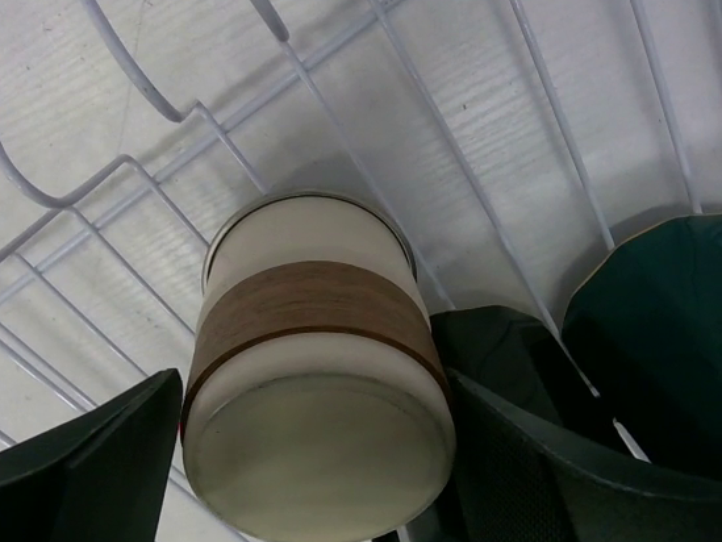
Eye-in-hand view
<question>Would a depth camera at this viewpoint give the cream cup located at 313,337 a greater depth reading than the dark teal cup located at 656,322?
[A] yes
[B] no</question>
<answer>B</answer>
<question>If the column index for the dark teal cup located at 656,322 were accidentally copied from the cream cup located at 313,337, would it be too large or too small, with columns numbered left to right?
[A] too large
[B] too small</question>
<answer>B</answer>
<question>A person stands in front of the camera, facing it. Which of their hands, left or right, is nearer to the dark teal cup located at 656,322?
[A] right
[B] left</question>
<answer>B</answer>
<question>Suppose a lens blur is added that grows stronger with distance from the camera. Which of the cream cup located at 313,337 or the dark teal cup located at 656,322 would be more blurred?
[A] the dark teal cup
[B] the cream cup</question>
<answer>A</answer>
